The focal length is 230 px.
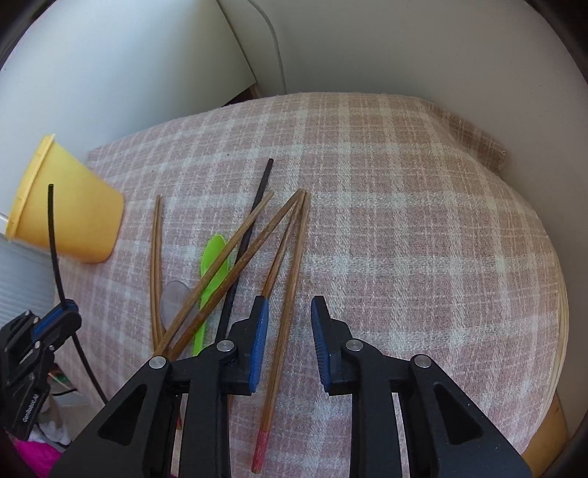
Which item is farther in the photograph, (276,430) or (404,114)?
(404,114)

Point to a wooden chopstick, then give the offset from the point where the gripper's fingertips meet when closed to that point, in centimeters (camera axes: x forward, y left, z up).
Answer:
(284, 320), offset (1.0, 0.4, -1.2)

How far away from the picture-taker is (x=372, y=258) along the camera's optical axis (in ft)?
0.45

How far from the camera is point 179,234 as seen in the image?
181mm

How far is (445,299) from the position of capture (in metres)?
0.12

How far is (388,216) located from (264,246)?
8.8cm

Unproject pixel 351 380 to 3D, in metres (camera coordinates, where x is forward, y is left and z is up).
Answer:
(0.067, -0.021, -0.047)

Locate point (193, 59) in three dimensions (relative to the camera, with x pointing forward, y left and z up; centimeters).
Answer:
(31.1, 19.5, 37.0)

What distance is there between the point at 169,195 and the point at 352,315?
196mm

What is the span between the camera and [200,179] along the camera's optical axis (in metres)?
0.20

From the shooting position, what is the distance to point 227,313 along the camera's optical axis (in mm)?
148

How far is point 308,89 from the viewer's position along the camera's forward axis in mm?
334

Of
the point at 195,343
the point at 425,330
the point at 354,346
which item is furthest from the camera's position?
the point at 195,343

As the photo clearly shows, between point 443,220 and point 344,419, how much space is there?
0.15 meters

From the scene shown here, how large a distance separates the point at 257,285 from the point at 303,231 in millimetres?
49

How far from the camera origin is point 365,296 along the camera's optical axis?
132 millimetres

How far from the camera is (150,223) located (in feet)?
0.64

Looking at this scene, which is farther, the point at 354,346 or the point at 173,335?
the point at 173,335
